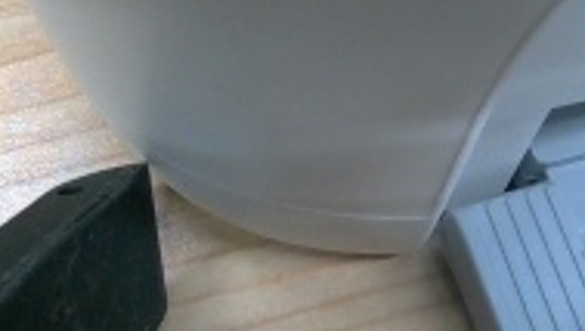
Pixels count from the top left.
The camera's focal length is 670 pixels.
the point at 431,131 vs the point at 546,196 farther - the point at 546,196
camera proximity the point at 391,26 vs the point at 239,184 - the point at 391,26
the point at 85,221 camera depth - 75 mm
the point at 1,78 vs the point at 233,69 nearer - the point at 233,69
